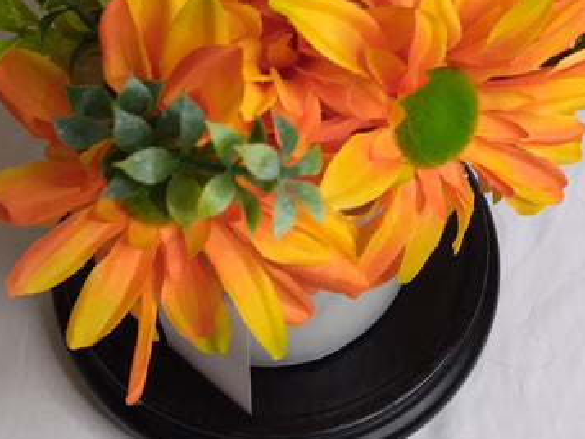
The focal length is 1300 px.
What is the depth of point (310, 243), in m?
0.409
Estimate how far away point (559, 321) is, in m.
0.611
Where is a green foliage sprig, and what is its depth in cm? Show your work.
Pixel: (189, 158)
Edges: (58, 118), (323, 203)
Size in pixels = √((323 − 58)² + (203 − 118)²) = 278 px
Physical size ≈ 7.9 cm
Depth = focal length × physical size / size in pixels = 1300 × 7.9 / 278 = 36.9 cm
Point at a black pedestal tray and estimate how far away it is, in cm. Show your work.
Pixel: (315, 390)
Edges: (125, 426), (489, 328)
Size in pixels = √((489 − 125)² + (426 − 328)²) = 377 px
Physical size ≈ 16.1 cm
Depth = focal length × physical size / size in pixels = 1300 × 16.1 / 377 = 55.5 cm
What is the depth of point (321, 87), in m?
0.412
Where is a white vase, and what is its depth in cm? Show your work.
Pixel: (330, 326)
Edges: (253, 366), (397, 289)
Size in pixels = √((397 − 253)² + (366 − 289)²) = 163 px
Physical size ≈ 6.8 cm
Depth = focal length × physical size / size in pixels = 1300 × 6.8 / 163 = 54.2 cm
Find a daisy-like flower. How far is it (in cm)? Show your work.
Pixel: (156, 238)
Edges: (104, 15), (225, 349)
Size in pixels = √((225 − 104)² + (349 − 15)²) = 355 px
Physical size ≈ 11.4 cm
Depth = focal length × physical size / size in pixels = 1300 × 11.4 / 355 = 41.7 cm
